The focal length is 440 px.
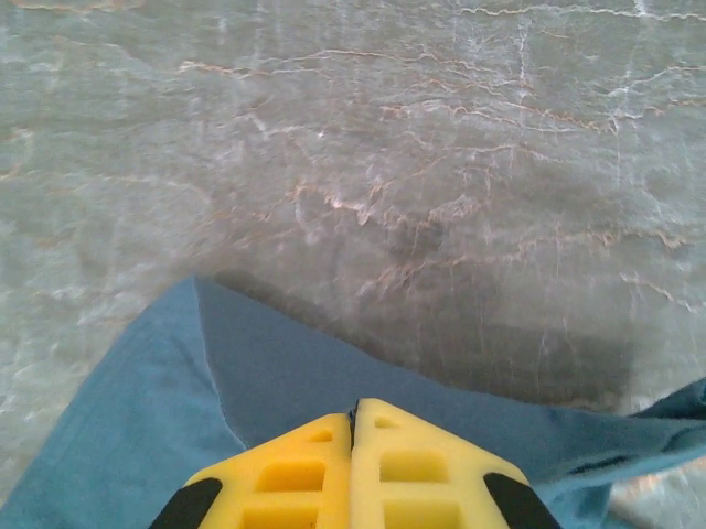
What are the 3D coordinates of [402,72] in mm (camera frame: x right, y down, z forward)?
(23, -83, 186)

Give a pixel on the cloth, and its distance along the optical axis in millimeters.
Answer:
[287,375], 186 millimeters

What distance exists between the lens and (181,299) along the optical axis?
0.204 metres

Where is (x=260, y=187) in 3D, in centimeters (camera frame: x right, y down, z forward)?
(-4.0, -3.5, 19.8)

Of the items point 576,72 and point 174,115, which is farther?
point 174,115

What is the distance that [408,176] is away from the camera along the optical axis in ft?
0.615

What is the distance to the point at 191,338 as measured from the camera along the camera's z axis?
20.2cm

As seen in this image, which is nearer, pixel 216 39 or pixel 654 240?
pixel 654 240

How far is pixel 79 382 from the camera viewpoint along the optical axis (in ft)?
0.713

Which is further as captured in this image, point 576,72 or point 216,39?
point 216,39

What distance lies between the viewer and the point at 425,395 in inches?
7.15

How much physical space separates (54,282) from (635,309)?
10.58 inches

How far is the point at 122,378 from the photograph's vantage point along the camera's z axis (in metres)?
0.209

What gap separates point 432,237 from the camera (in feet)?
0.613

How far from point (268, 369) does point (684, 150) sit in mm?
191

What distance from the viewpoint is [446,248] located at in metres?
0.186

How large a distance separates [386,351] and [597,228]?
0.333 feet

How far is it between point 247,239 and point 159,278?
0.159 feet
